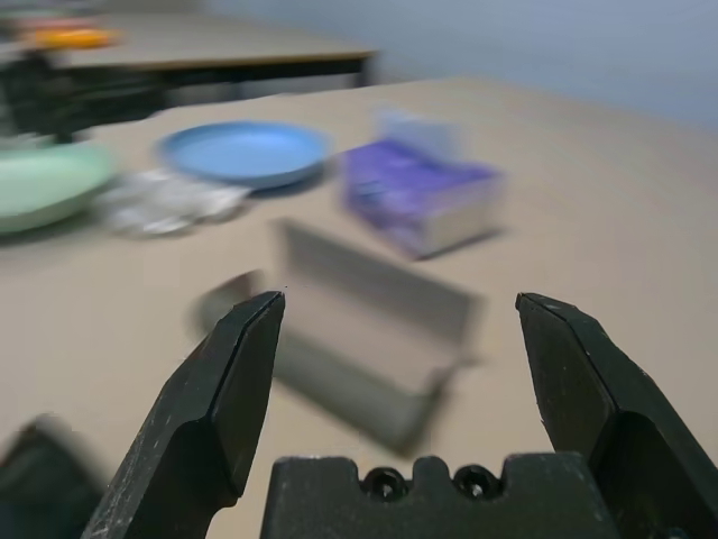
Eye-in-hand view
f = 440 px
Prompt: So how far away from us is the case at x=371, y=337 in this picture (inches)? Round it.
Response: Approximately 11 inches.

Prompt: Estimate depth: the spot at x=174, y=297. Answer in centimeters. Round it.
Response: Looks like 31 centimeters.

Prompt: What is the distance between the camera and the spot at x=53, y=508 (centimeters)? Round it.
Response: It's roughly 16 centimeters from the lens.

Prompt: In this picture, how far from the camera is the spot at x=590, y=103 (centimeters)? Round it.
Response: It's roughly 100 centimeters from the lens.

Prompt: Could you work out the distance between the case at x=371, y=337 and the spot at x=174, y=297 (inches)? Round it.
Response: Looks like 6 inches.

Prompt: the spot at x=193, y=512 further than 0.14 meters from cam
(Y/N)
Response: N.

